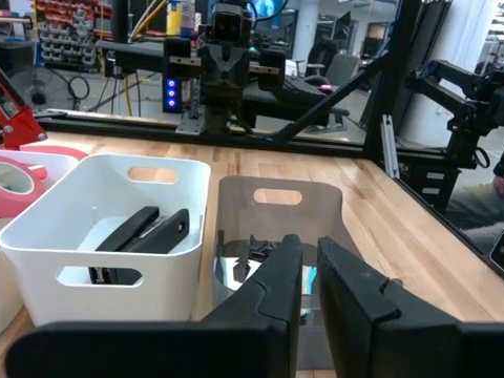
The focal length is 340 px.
Q: How far should the hand move laterally to line up with the white bin @ [97, 197]? Report lengths in cm.
A: left 22.5
Q: Find the left/right offset of the pink tape roll @ [0, 187] relative to the tips of the gripper. Report lengths in cm.
A: left 27.5
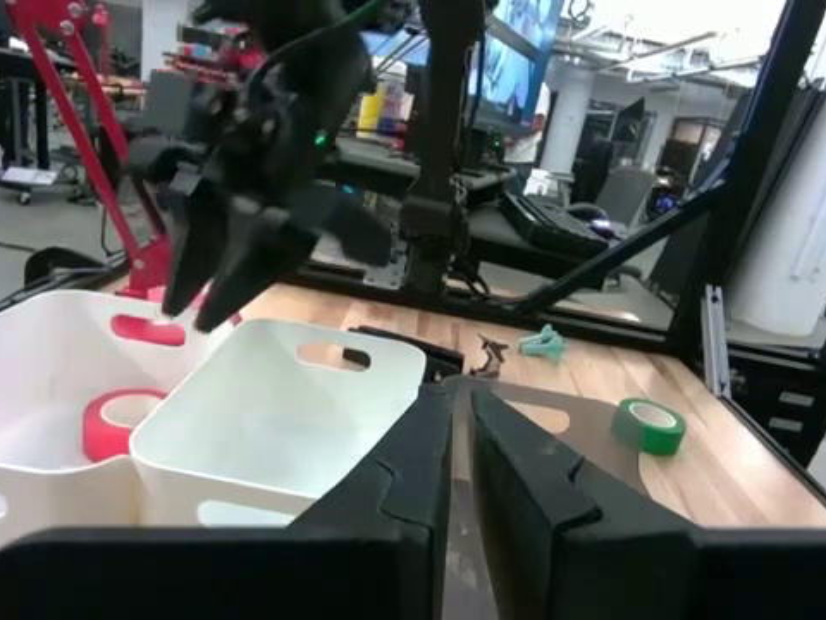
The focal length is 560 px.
Q: How far should the hand move laterally to line up with the red roll @ [119, 410]? Report lengths in cm.
A: left 20.0
Q: Find the left/right offset of the white bin @ [257, 436] relative to the tips of the gripper. Report lengths in cm.
A: left 12.6
